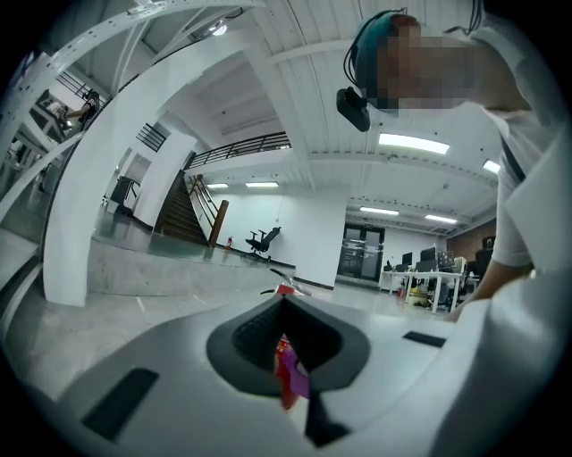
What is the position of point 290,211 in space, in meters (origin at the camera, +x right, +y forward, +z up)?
(0.144, 4.046, 0.474)

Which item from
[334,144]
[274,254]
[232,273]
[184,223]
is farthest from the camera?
[274,254]

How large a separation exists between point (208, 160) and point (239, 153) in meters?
1.759

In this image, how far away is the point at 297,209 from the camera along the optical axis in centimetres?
400.3

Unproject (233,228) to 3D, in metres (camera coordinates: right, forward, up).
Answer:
(-1.808, 4.549, -0.017)

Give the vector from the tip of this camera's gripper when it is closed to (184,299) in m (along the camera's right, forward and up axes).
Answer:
(-0.763, 0.690, -0.488)

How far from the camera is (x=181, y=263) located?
0.847m

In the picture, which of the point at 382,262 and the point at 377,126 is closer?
the point at 377,126

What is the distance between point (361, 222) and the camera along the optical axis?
5.164m

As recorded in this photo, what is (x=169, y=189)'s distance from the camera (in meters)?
1.958

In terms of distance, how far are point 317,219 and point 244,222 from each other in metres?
2.420

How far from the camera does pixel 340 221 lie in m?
3.522

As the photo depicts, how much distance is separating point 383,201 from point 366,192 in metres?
0.776

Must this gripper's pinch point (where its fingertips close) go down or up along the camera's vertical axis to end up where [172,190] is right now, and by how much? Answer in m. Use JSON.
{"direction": "up", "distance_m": 0.741}

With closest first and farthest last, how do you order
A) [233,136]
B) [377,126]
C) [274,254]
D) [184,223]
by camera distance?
[377,126]
[184,223]
[274,254]
[233,136]

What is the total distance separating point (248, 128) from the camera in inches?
227.33

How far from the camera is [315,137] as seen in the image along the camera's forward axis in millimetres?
2349

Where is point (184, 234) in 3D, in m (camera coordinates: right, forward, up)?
(-2.155, 2.492, -0.145)

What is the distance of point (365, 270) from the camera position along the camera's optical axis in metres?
5.022

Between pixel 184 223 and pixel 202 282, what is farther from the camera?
pixel 184 223

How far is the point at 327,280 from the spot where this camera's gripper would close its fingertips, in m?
3.503

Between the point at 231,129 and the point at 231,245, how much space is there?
606.2 centimetres

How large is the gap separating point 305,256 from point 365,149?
289.2cm

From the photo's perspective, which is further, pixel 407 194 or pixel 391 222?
pixel 391 222

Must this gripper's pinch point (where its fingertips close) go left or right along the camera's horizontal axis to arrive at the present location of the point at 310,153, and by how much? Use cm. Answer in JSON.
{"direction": "right", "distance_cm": 56.3}

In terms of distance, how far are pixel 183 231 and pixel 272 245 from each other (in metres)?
2.332

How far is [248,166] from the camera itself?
11.295 feet
